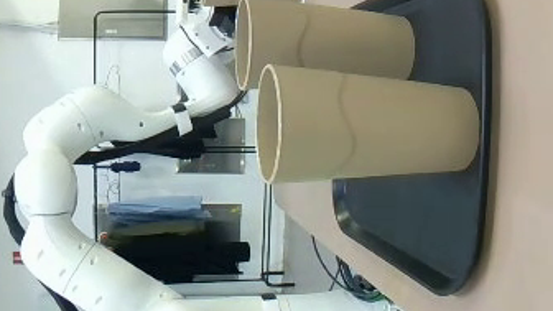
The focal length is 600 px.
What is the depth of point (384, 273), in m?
0.596
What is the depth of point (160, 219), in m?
4.072
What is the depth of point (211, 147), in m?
4.160
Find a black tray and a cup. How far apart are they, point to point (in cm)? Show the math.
Black tray: pixel (422, 222), depth ≈ 50.8 cm
Cup: pixel (326, 124), depth ≈ 38.9 cm
Gap across the image ≈ 13.5 cm
Depth gap = 50.8 − 38.9 = 11.9 cm
Straight-line distance = √(gap across the image² + depth gap²) = √(13.5² + 11.9²) = 18.0 cm
